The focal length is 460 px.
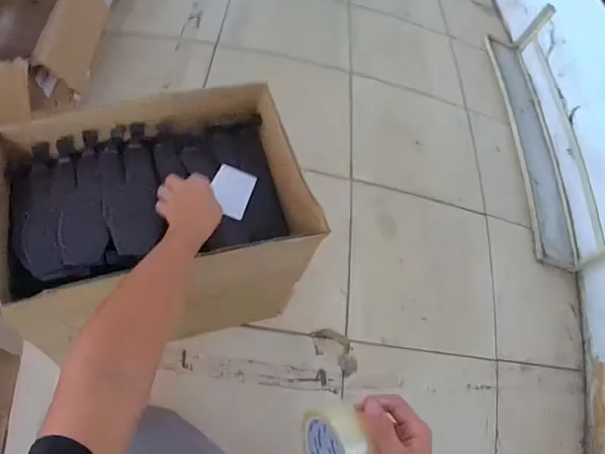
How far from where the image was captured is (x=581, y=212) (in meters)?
1.211

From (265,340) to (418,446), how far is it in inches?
20.35

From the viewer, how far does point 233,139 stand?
2.440ft

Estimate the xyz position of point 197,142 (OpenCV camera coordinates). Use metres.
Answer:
(-0.166, -0.140, 0.715)

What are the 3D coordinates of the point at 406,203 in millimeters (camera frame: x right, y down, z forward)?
(265, -65, 1139)

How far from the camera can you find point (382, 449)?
40.3cm

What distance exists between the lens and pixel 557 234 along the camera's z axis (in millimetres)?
1190

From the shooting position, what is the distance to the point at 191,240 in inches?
20.26

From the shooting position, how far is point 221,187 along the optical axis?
2.288 ft

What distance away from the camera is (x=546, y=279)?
1.152 meters

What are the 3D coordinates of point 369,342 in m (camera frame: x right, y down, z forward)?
(0.143, 0.240, 0.926)

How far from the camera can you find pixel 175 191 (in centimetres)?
60.8

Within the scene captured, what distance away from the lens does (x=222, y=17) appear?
129.7 centimetres

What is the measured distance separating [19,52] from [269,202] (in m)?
0.642
